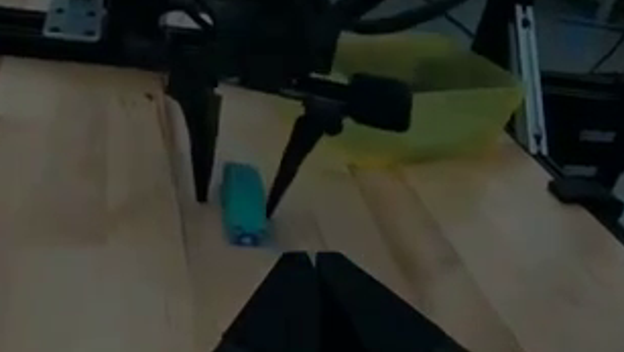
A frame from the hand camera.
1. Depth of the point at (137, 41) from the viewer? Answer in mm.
around 600 mm
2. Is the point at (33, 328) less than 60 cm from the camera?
yes
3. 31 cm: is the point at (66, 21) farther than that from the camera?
yes
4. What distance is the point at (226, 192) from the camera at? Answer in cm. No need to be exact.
around 43 cm
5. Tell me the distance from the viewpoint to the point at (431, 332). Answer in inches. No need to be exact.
around 3 in
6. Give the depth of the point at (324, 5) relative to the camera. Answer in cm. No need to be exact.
around 37 cm
